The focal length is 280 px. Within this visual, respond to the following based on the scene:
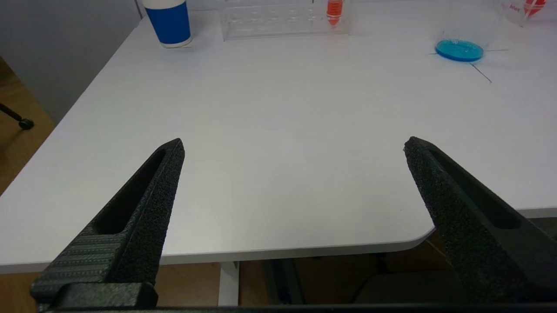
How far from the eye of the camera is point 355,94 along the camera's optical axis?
0.385m

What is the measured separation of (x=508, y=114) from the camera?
34.2 centimetres

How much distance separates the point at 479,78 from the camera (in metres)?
0.400

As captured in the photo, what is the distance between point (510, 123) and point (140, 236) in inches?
16.18

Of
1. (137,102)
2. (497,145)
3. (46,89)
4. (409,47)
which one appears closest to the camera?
(497,145)

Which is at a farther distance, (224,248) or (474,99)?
(474,99)

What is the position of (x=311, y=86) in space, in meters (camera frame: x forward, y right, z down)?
(0.404, 0.051, -0.098)

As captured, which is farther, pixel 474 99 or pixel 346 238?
pixel 474 99

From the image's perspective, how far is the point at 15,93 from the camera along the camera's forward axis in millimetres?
1837

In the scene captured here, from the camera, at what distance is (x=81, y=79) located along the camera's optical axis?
2.757 feet

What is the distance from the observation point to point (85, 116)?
14.92 inches

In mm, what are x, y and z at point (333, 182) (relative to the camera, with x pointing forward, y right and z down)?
(279, 57, 28)

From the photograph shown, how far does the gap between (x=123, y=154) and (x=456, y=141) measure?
379 mm

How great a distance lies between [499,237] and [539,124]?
0.365m

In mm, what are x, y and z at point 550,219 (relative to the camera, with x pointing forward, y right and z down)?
(268, 264, 63)

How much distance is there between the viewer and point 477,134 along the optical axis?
320 mm

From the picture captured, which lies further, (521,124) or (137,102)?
(137,102)

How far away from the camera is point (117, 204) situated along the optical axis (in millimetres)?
84

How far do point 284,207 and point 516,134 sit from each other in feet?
0.929

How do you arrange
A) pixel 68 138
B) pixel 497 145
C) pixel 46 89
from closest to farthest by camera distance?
1. pixel 497 145
2. pixel 68 138
3. pixel 46 89

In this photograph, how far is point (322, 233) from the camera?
0.241 m

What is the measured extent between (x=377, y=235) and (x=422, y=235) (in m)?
0.037

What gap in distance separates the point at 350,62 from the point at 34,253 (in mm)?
453
